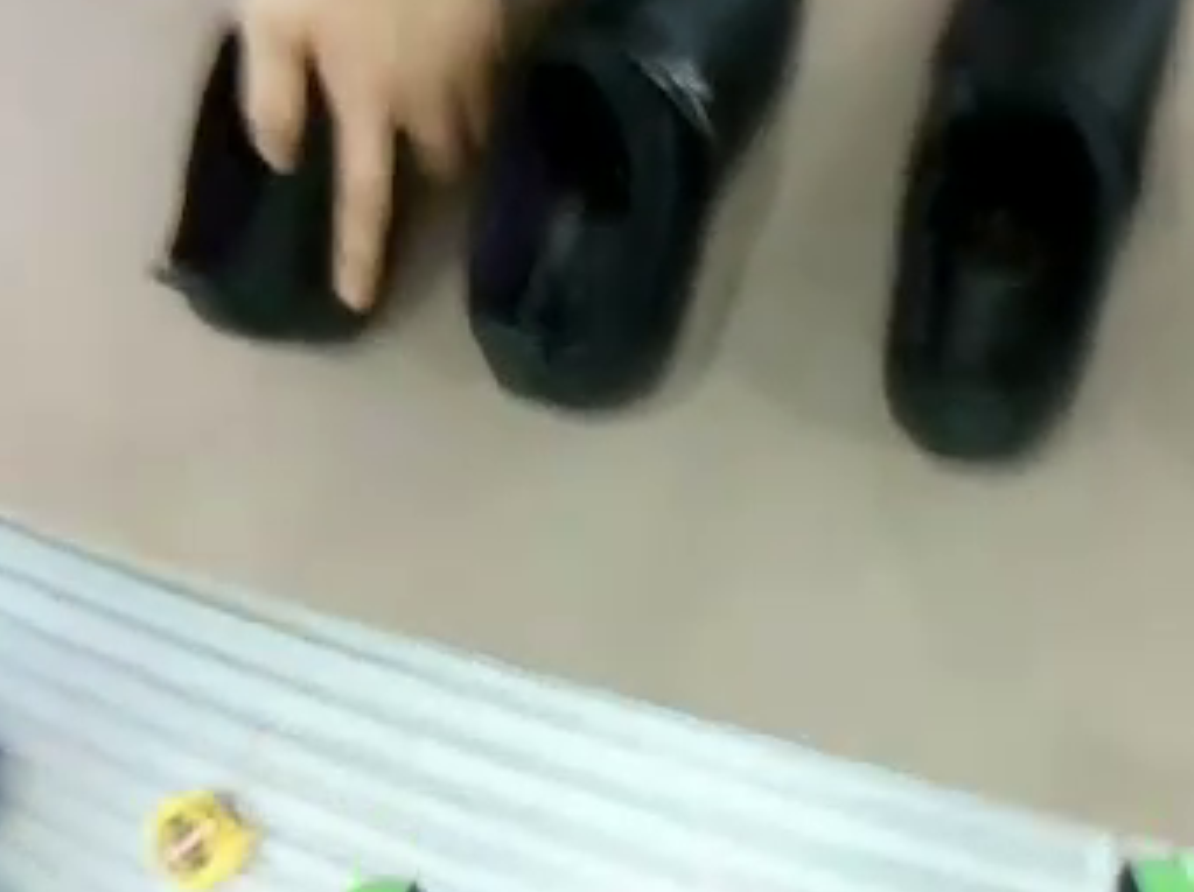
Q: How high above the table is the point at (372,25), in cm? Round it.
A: Its height is 11 cm.
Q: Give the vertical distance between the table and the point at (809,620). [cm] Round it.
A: Its height is 0 cm.
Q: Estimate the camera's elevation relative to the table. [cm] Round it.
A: The camera is at 49 cm.
